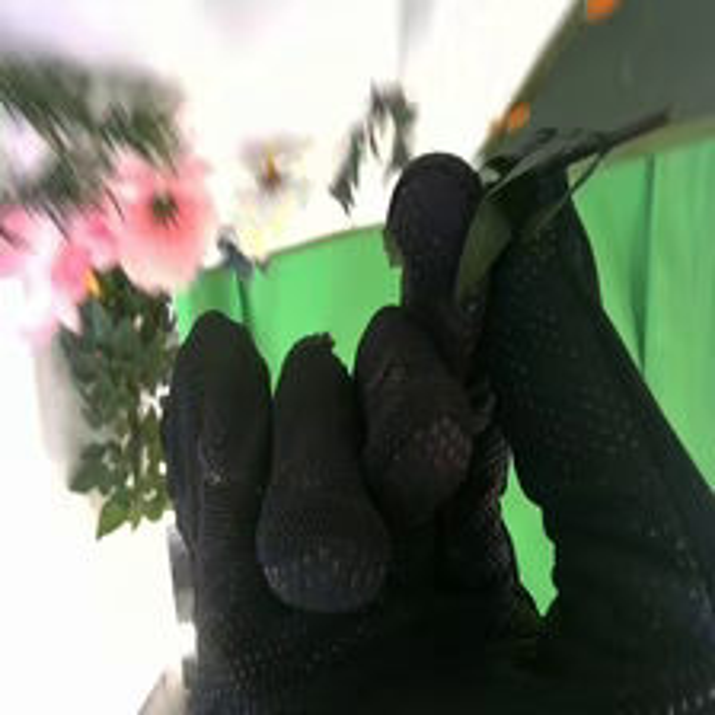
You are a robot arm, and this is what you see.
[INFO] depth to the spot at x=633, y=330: 113.1 centimeters
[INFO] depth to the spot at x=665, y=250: 111.2 centimeters
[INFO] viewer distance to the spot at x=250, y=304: 135.6 centimeters
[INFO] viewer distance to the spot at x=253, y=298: 134.9 centimeters
